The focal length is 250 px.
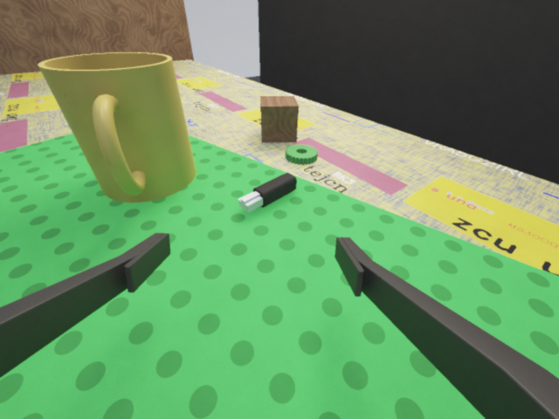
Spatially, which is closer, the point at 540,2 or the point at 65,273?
the point at 65,273

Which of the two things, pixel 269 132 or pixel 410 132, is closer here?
pixel 269 132

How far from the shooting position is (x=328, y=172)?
247mm

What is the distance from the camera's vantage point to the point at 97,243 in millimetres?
167

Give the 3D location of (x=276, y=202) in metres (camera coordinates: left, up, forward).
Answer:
(0.003, 0.005, 0.206)

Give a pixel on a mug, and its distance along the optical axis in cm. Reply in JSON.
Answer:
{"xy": [135, 117], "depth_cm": 16.7}

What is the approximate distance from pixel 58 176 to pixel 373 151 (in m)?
0.319

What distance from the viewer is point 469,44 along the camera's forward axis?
1.493ft

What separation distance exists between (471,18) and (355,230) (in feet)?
1.709

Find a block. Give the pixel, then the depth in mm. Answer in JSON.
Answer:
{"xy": [279, 119], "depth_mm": 283}

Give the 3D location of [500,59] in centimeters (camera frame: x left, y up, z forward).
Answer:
(-38.1, 25.9, 43.1)

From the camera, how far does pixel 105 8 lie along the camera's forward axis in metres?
0.614

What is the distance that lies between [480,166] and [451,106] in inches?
13.10

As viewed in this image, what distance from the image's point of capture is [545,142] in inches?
16.73

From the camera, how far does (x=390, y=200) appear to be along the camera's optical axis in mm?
212

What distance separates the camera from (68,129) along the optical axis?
32.1cm

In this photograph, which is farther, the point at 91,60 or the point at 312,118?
the point at 312,118

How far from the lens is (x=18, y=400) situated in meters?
0.100

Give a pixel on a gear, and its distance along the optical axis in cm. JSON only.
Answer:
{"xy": [301, 158], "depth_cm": 25.4}

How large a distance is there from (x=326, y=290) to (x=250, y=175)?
0.137 metres

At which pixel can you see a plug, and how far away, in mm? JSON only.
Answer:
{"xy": [268, 192], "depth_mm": 194}
